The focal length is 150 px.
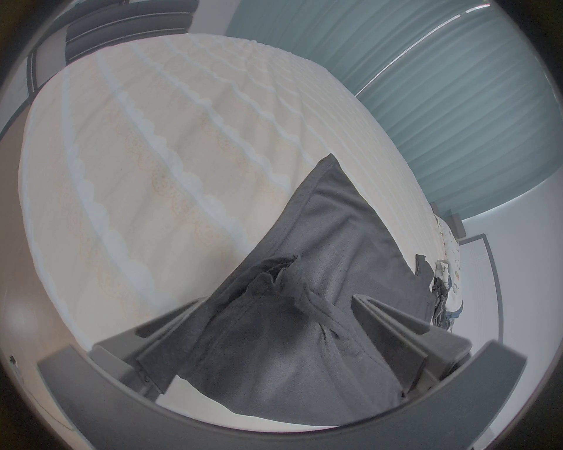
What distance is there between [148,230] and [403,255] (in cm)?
43.7

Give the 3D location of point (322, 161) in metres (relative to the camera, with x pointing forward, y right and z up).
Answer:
(0.216, 0.062, 0.096)

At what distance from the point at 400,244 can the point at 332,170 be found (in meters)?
0.26

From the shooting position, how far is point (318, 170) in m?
0.20

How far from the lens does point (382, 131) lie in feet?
2.46

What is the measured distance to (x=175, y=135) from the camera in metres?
0.12

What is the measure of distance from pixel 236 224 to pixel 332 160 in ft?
0.59

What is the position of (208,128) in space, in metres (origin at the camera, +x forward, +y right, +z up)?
(0.141, -0.080, 0.106)

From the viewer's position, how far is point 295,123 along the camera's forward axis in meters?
0.22

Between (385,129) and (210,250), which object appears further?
(385,129)

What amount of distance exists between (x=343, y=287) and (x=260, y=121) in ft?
0.79

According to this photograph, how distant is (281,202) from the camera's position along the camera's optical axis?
0.16m

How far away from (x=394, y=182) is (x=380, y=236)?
1.051 feet

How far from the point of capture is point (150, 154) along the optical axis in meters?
0.10

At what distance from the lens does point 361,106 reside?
28.26 inches

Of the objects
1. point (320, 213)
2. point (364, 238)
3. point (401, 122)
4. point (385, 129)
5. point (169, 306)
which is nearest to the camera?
point (169, 306)

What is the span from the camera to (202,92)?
151mm

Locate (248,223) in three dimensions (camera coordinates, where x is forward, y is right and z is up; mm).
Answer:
(133, -29, 1)

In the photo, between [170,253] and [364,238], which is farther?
[364,238]

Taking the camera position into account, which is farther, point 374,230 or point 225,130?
point 374,230

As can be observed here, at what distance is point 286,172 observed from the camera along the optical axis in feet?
0.57

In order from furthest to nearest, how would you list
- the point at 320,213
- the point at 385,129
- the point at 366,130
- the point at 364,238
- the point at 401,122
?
the point at 385,129, the point at 401,122, the point at 366,130, the point at 364,238, the point at 320,213

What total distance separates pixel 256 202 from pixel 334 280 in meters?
0.12
